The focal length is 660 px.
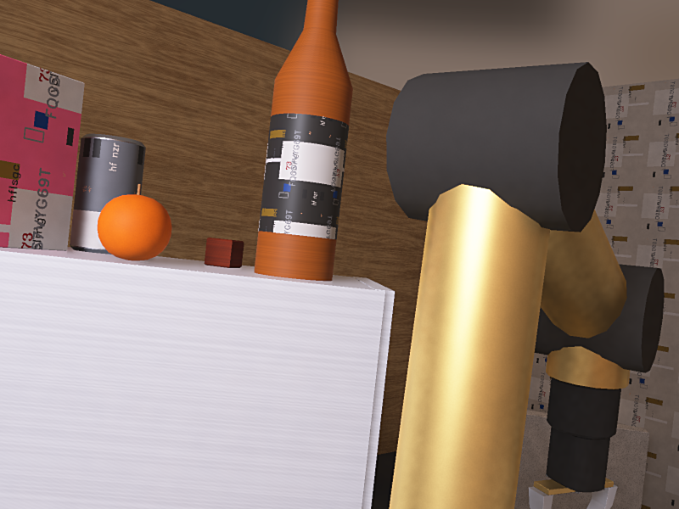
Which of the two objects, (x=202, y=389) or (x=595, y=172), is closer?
(x=595, y=172)

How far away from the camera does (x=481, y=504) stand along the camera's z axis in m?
0.399

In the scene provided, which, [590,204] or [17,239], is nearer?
[590,204]

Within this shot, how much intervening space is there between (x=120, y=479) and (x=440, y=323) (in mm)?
315

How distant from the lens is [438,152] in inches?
16.31

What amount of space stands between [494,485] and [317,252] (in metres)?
0.275

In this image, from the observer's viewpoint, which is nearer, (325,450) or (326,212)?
(325,450)

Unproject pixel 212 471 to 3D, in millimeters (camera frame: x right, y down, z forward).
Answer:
(-107, 182, 553)

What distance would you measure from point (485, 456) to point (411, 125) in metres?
0.212

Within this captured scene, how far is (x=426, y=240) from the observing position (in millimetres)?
441

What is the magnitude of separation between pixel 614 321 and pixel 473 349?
280 mm

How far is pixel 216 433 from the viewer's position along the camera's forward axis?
21.76 inches

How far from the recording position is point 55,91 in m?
0.622

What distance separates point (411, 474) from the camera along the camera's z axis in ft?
1.363

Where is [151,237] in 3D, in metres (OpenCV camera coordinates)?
(-0.167, -0.015, 0.586)

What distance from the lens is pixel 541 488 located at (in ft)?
2.199

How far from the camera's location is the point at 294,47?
623 mm

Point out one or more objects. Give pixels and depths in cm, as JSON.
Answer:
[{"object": "can", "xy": [103, 182], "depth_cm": 67.3}, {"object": "cube", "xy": [224, 253], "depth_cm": 66.5}]
